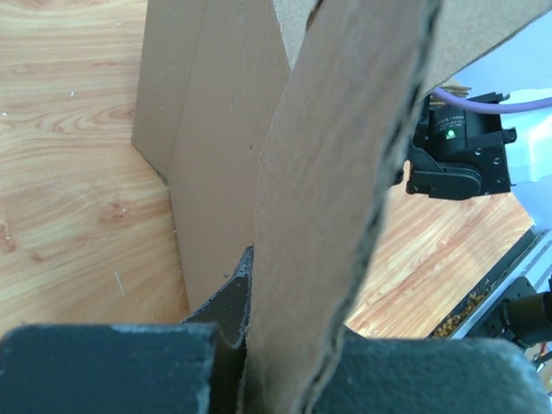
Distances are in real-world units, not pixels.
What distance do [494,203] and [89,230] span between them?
25.94 inches

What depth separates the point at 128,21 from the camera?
44.4cm

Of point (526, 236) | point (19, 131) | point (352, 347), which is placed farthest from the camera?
point (526, 236)

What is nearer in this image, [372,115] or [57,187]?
[372,115]

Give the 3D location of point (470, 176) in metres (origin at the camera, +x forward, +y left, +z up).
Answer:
(0.298, -0.154, 0.024)

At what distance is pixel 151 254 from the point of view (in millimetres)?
334

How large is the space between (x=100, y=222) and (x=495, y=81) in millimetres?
759

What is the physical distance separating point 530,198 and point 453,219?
287 millimetres

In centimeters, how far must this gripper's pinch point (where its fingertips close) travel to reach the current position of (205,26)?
15.9

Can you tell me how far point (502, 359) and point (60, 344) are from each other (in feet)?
0.13

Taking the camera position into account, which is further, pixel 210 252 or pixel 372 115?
pixel 210 252

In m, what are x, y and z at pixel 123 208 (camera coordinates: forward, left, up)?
(0.340, 0.141, -0.001)

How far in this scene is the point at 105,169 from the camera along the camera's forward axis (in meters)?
0.35

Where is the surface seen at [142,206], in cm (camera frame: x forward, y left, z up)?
(35.0, 12.7, 0.0)

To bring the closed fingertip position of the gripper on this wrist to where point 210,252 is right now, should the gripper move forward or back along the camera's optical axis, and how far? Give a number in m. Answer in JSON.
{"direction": "forward", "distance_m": 0.120}

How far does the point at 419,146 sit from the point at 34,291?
0.33m

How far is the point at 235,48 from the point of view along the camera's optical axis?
200mm

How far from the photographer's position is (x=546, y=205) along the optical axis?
737mm

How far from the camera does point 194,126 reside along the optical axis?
0.27 meters

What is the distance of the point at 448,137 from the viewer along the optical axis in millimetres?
309

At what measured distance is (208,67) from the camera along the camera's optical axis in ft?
0.78

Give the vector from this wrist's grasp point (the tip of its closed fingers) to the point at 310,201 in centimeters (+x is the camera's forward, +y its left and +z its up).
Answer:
(-9.2, -1.0, 2.0)

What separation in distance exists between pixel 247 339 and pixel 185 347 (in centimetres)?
3.7

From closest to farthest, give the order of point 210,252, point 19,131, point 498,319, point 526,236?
point 210,252 < point 19,131 < point 498,319 < point 526,236

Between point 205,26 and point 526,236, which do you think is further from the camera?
point 526,236

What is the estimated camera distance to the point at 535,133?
282 millimetres

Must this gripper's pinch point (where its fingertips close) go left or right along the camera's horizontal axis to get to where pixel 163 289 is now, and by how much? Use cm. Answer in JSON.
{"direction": "left", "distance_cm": 9.5}
